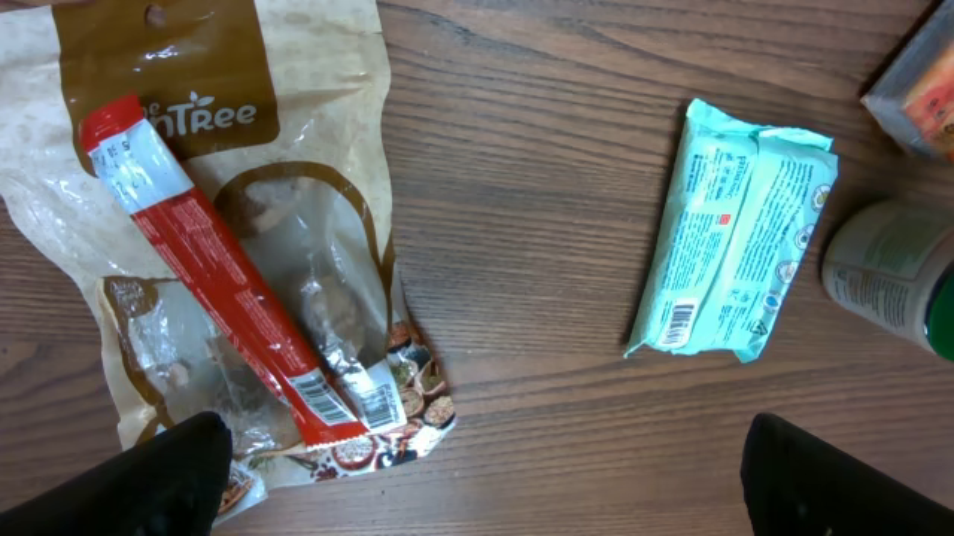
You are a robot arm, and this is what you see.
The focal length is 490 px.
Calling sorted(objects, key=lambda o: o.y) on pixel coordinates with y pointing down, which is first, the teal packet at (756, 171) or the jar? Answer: The teal packet.
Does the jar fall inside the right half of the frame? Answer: Yes.
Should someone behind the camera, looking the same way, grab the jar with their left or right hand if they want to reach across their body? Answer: Left.
